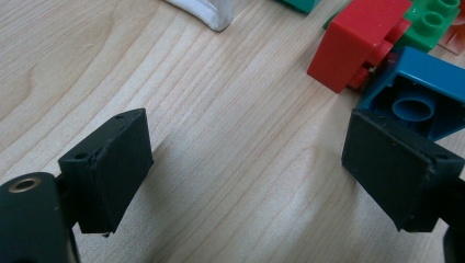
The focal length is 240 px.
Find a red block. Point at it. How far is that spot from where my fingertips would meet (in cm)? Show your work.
Where the fingertips would meet: pixel (243, 121), depth ~ 10.8 cm
Red block: pixel (369, 25), depth ~ 8.8 cm
Forward = object depth - fingertip depth = 8.8 - 10.8 = -2.0 cm
Right of the fingertips ~ 4.6 cm
Down from the fingertips ~ -3.5 cm
Straight-line distance = sqrt(forward**2 + right**2 + down**2) = sqrt((-2.0)**2 + 4.6**2 + (-3.5)**2) = 6.1 cm
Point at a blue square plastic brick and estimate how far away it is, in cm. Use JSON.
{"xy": [414, 94], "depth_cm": 8.6}
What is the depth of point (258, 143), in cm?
10.3
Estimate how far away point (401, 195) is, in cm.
6.1
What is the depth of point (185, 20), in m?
0.131
